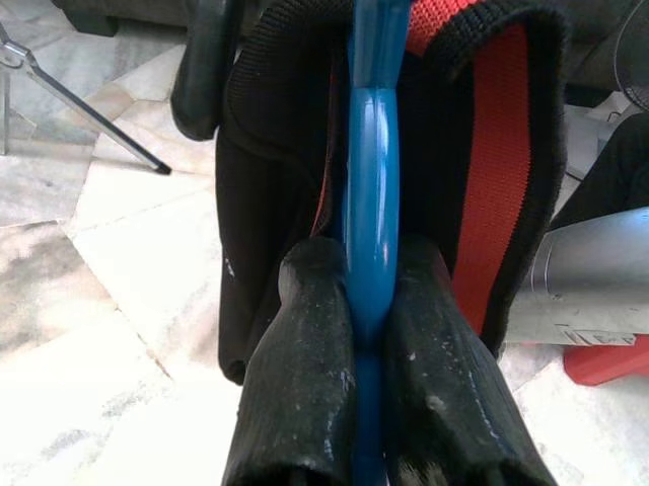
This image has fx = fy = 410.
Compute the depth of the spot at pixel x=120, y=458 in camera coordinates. about 691 mm
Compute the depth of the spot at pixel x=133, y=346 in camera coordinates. about 782 mm
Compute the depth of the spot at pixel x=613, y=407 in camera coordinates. about 792 mm
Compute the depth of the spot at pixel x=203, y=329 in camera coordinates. about 816 mm
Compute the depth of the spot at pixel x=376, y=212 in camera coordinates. about 67 mm
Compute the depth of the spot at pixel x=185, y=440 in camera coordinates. about 718 mm
